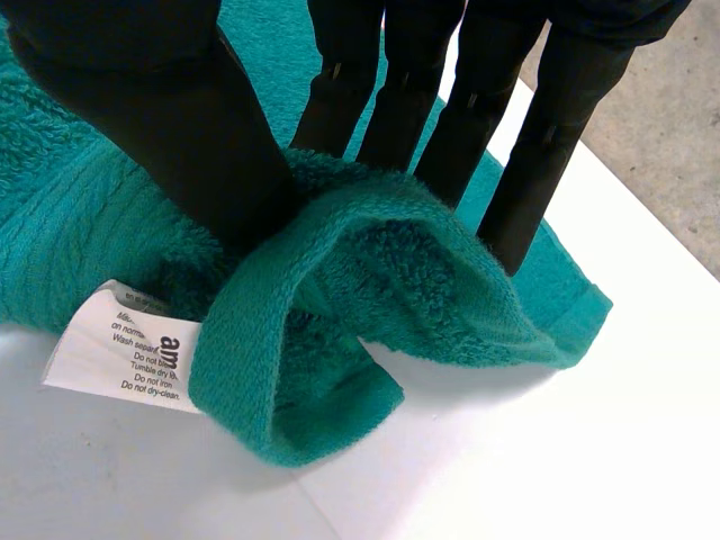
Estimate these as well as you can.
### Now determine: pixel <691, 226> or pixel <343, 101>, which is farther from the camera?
pixel <691, 226>

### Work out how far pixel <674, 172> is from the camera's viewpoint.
approximately 50.0 centimeters

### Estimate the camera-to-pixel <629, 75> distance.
approximately 49.3 centimeters

